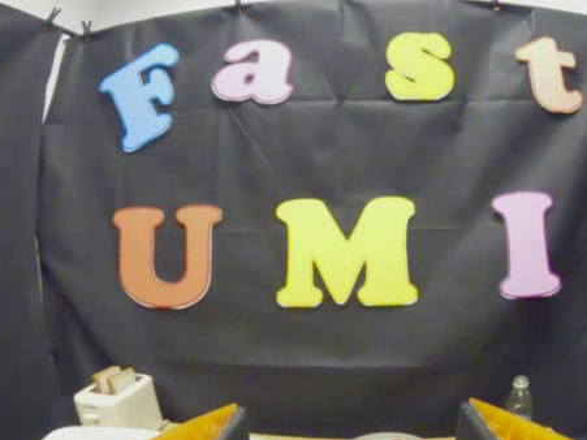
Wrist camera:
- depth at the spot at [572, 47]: 105.9 cm
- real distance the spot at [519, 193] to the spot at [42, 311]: 134.3 cm
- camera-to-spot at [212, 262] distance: 107.0 cm
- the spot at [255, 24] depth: 118.5 cm
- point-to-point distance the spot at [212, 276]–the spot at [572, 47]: 140.3 cm
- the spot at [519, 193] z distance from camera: 98.6 cm
